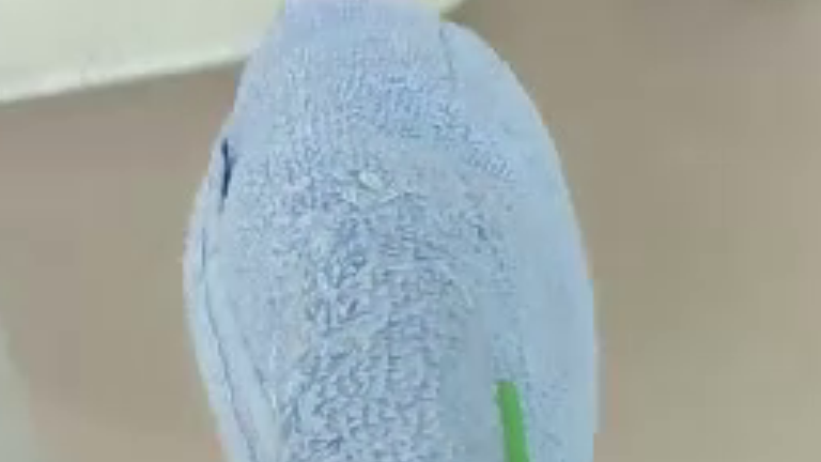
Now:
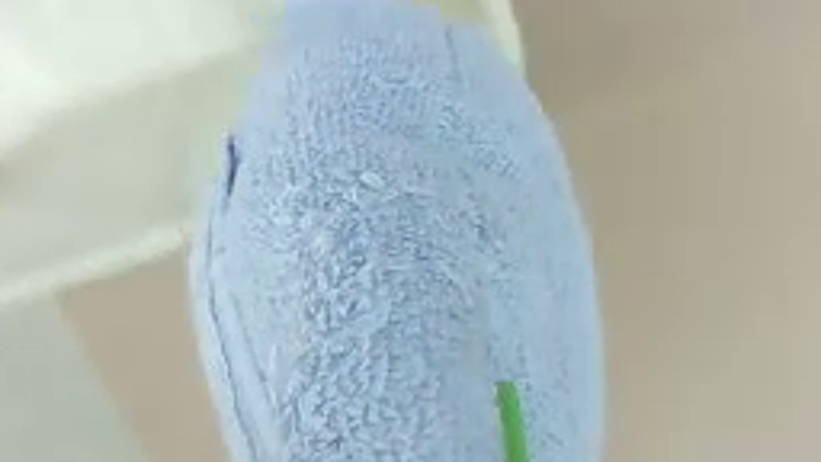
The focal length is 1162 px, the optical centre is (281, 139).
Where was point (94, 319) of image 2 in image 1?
out of view
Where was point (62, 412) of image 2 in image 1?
out of view
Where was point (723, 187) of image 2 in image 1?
[683, 196]
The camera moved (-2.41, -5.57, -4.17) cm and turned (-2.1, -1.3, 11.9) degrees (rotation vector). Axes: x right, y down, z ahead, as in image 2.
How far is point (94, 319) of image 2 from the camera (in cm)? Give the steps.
In image 1: out of view, so can't triangulate
Depth by eye ≈ 61.1 cm
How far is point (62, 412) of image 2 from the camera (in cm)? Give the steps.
In image 1: out of view, so can't triangulate
Depth by eye ≈ 174.4 cm
